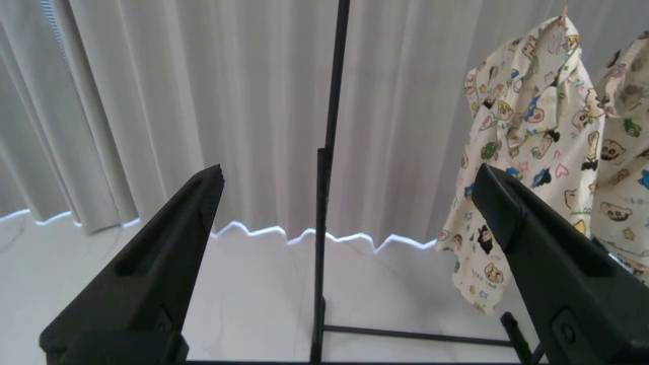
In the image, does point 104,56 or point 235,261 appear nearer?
point 104,56

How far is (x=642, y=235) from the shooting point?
2.020 ft

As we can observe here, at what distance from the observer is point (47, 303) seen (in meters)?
1.158

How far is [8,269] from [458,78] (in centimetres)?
188.3

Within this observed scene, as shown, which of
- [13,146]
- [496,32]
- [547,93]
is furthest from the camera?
[13,146]

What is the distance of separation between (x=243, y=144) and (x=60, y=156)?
2.475 ft

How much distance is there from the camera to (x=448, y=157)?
4.430 ft

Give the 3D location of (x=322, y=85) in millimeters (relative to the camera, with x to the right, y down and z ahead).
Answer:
(-1, -372, 1243)

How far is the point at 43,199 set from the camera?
1486mm

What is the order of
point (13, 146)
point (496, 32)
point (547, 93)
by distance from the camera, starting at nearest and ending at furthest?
point (547, 93) → point (496, 32) → point (13, 146)

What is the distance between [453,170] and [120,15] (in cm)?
136.9

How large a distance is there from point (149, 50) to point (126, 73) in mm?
135

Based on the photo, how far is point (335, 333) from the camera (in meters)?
1.153

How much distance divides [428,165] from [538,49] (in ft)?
2.531

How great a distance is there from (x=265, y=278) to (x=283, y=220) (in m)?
0.303

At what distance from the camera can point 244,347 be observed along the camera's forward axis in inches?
42.91

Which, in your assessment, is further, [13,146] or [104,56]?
[13,146]

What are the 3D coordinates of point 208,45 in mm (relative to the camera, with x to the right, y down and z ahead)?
(-407, -493, 1154)

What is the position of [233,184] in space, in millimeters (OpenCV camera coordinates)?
(-398, 1, 1462)

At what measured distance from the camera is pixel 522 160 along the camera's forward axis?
630mm

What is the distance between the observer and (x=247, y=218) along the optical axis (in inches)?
60.60

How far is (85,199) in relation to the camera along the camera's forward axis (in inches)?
56.35
